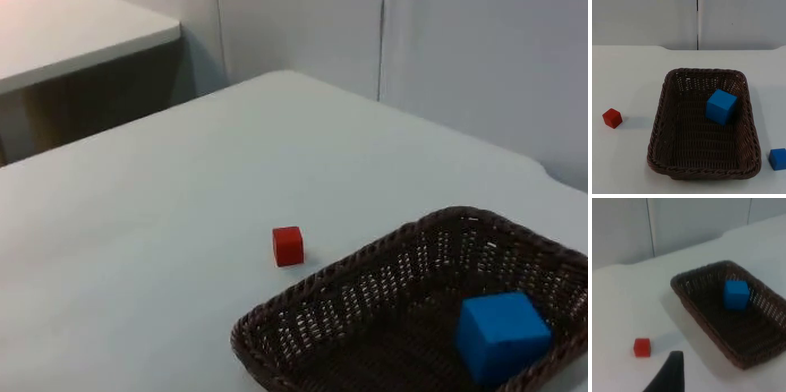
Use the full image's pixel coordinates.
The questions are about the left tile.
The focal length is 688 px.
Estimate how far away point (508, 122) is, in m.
0.884
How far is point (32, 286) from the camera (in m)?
0.719
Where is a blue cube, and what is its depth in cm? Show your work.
Pixel: (502, 334)
Edge pixels: (461, 354), (537, 312)
Apparent size = sqrt((537 - 461)^2 + (354 - 312)^2) = 87 px
Real size: about 6.9 cm
Distance = focal length * real size / apparent size = 688 * 6.9 / 87 = 54.6 cm
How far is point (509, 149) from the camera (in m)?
0.900
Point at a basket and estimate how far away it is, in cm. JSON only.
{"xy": [273, 353], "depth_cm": 56.3}
